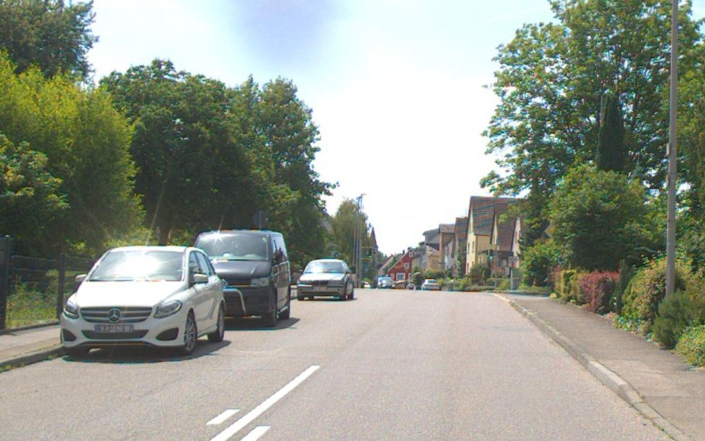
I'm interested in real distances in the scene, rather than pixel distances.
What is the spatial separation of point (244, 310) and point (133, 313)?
6.93 m

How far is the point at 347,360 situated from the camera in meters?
16.8

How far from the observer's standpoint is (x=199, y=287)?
726 inches

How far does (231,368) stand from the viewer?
15.6m

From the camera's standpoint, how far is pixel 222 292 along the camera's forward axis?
20.4 meters

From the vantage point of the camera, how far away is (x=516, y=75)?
6478 centimetres

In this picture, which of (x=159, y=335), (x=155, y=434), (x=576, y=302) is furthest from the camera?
(x=576, y=302)

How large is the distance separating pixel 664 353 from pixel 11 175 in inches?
708

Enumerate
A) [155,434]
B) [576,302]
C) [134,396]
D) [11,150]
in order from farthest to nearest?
1. [576,302]
2. [11,150]
3. [134,396]
4. [155,434]

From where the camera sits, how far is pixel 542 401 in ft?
39.4

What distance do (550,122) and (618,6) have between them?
22.9 ft

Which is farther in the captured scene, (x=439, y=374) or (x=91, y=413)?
(x=439, y=374)

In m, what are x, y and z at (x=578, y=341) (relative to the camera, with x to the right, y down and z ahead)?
(3.77, 1.93, 19.30)

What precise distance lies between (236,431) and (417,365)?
640 cm

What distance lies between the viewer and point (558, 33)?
65.6m

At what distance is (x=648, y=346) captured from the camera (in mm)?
18210

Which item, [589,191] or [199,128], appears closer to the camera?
[589,191]

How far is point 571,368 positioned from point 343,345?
4.78m

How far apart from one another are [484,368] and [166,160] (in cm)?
3904

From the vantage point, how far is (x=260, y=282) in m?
24.3

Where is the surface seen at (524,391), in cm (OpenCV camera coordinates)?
(193, 183, 1302)

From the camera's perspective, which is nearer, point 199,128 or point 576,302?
point 576,302

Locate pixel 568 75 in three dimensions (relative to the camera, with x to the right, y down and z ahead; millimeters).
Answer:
(12289, -7882, 66099)
